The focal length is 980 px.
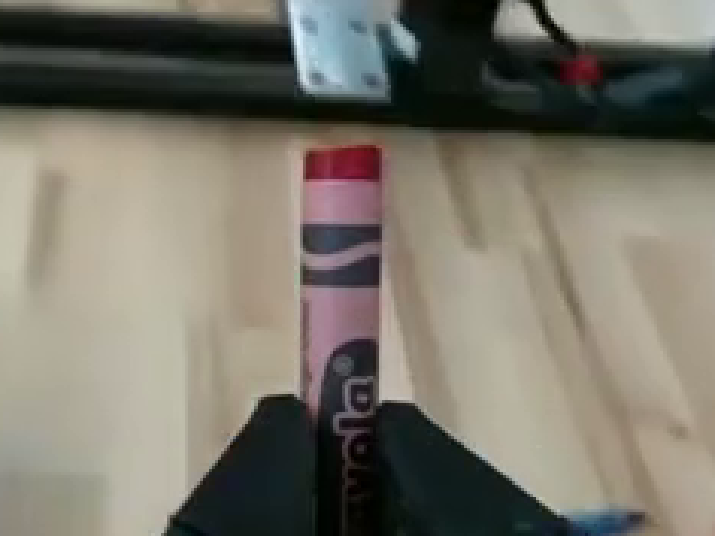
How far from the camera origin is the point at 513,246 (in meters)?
0.523

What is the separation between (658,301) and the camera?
514 mm

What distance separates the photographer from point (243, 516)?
7.6 cm

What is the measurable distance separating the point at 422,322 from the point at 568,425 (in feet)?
0.265

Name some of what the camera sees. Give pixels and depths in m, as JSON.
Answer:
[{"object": "black frame rail", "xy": [183, 68], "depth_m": 0.555}, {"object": "red crayon", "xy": [340, 328], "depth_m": 0.099}]

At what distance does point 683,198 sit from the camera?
0.577 meters

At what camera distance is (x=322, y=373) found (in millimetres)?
100

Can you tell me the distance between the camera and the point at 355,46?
58.1cm

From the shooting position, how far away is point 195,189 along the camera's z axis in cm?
50.7

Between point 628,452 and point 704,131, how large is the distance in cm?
24.8

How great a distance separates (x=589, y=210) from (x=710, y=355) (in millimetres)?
105

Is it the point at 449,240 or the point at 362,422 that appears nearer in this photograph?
the point at 362,422

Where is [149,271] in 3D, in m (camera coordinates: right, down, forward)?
(-0.100, 0.002, 0.463)

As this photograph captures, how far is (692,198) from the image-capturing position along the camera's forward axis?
1.898 feet

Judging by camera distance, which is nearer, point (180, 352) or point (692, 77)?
point (180, 352)

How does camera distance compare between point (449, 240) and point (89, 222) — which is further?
point (449, 240)

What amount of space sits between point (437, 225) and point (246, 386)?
150 mm

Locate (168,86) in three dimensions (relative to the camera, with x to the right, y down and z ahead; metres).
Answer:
(-0.106, -0.101, 0.537)
